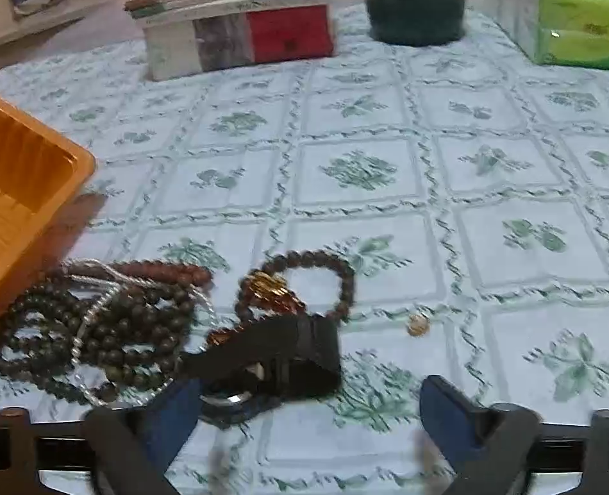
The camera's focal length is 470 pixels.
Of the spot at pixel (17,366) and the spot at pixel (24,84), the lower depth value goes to the spot at pixel (17,366).
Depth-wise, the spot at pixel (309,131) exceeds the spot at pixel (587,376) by 19 cm.
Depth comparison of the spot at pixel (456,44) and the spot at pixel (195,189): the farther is the spot at pixel (456,44).
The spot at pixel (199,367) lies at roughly 19 cm from the camera.
